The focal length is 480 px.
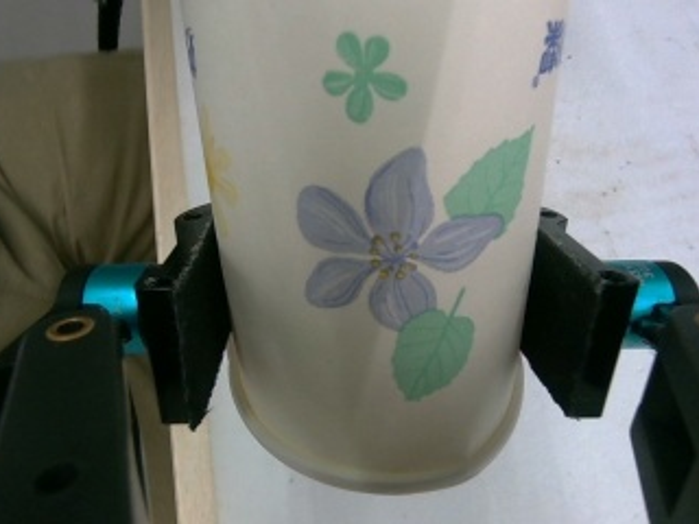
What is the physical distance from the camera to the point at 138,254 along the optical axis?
12.98 inches

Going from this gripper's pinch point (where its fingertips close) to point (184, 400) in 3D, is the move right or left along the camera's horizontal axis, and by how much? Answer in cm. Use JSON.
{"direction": "left", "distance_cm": 3.2}

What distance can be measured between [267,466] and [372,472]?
0.11 m

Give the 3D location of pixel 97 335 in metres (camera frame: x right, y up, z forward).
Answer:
(-0.036, -0.010, 0.066)

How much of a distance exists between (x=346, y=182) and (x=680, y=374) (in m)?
0.05

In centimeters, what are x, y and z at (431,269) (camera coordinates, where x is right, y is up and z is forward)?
(1.2, -0.1, 7.3)

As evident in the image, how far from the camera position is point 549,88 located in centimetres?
7.2

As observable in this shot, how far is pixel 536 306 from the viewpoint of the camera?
3.70 inches

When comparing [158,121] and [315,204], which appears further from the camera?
[158,121]

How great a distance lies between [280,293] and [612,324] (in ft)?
0.17

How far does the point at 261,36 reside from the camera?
0.198 feet

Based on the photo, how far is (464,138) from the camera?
0.216ft

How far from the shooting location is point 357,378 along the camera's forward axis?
80 millimetres

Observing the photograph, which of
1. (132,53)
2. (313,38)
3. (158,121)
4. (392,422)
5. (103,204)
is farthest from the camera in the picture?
(132,53)

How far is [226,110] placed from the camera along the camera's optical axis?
0.07m

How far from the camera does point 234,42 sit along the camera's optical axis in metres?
0.06

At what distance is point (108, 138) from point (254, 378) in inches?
11.73

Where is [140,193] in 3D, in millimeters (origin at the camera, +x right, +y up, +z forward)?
(-146, 48, 325)

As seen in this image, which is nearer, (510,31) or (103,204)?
(510,31)

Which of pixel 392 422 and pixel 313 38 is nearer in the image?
pixel 313 38

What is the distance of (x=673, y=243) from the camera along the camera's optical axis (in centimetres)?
23.7

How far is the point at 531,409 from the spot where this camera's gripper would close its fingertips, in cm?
12.6

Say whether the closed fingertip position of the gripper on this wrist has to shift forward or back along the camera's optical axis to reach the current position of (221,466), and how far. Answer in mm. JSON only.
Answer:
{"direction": "forward", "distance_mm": 65}

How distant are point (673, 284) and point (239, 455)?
0.508 ft

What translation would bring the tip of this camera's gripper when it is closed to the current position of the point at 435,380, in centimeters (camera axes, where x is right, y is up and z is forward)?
(1.1, -1.4, -3.1)

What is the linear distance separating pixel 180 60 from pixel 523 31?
0.728 feet

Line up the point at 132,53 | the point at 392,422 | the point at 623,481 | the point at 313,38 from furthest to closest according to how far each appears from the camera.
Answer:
the point at 132,53, the point at 623,481, the point at 392,422, the point at 313,38
